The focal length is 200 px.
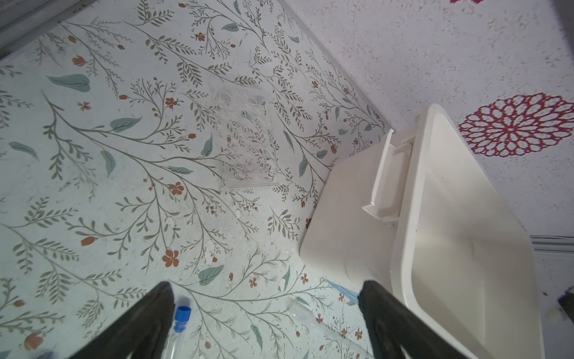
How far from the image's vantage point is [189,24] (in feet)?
0.970

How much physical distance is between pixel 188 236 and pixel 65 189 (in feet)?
0.414

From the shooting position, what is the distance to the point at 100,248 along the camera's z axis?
20.3 centimetres

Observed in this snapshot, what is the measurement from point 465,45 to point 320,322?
52.1 cm

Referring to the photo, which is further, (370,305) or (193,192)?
(193,192)

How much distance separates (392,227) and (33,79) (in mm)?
379

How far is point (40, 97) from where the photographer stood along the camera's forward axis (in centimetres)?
20.2

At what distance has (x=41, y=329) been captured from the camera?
0.175 meters

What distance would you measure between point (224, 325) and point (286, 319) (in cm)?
9.0

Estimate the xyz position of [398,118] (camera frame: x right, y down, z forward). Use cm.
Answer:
(34.1, -14.7, 53.0)

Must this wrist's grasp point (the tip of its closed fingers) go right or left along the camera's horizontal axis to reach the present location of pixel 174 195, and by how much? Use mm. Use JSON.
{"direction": "left", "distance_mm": 115}

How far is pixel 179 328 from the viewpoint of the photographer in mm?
213

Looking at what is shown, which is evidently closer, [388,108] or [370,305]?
[370,305]

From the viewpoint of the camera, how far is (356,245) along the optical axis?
21.5 cm

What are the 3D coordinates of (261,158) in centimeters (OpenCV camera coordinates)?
(-1.4, -2.9, 31.3)

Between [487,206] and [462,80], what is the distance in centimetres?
25.4

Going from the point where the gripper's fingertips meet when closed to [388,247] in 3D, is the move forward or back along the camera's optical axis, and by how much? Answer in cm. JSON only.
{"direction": "forward", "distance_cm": 8.7}

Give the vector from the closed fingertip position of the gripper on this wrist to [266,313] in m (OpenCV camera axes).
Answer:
(-0.004, 0.122, 0.178)

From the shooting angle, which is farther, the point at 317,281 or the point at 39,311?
the point at 317,281

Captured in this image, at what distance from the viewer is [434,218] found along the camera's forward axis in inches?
15.02

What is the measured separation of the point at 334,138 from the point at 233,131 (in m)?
0.209

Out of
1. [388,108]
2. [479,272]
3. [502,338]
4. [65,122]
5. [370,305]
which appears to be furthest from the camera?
[388,108]

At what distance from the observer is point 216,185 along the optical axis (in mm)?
271

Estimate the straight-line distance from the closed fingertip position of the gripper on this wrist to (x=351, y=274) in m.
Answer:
0.153

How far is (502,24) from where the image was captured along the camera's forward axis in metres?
0.330

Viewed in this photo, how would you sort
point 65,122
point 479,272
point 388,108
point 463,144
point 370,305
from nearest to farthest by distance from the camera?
1. point 370,305
2. point 65,122
3. point 463,144
4. point 479,272
5. point 388,108

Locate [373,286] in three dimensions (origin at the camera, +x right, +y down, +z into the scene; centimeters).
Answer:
(4.5, 4.4, 8.6)
